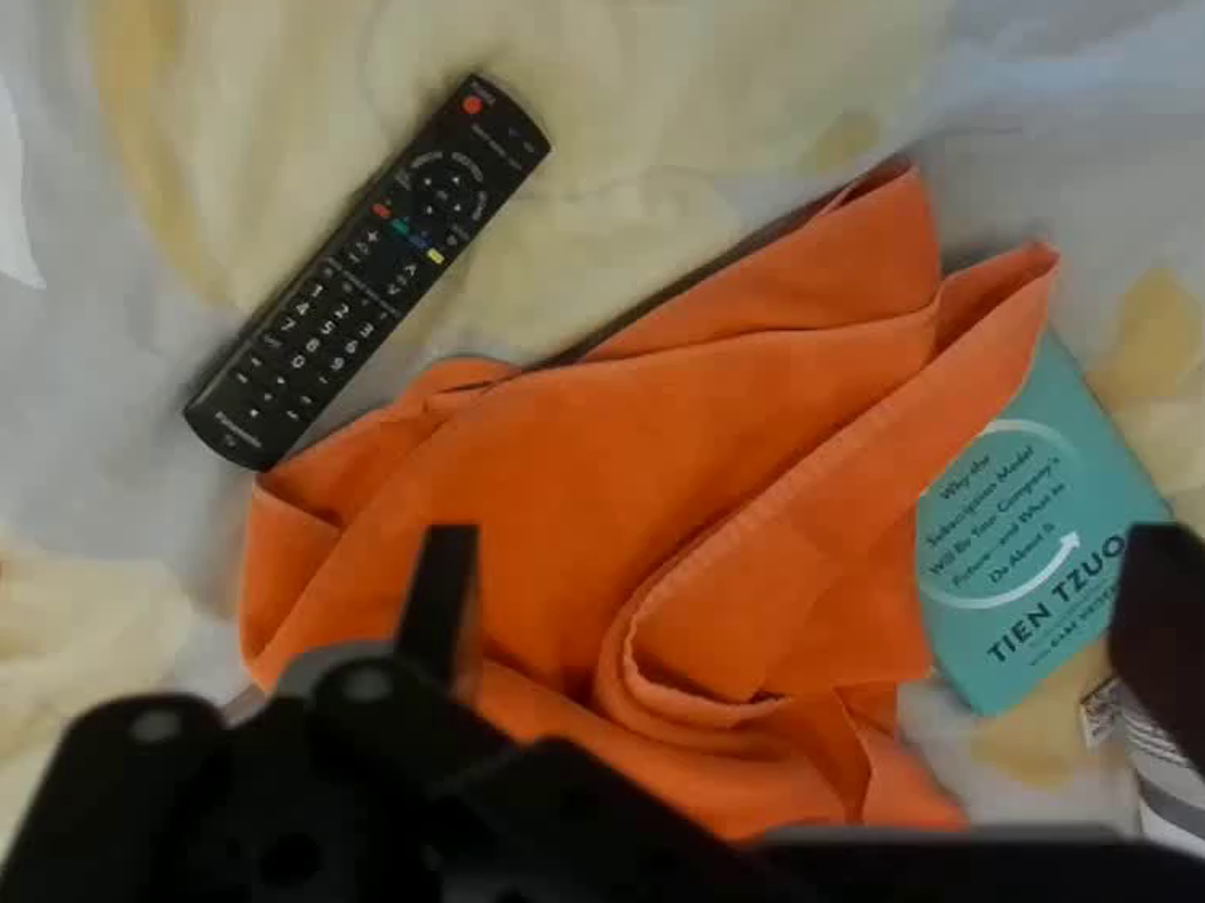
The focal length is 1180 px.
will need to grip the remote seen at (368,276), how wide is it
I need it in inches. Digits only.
1.9
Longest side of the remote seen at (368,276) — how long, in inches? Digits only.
8.3
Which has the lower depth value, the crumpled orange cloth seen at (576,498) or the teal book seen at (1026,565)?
crumpled orange cloth
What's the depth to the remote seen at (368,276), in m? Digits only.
0.529
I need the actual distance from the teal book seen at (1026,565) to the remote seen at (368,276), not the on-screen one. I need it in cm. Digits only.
39.2
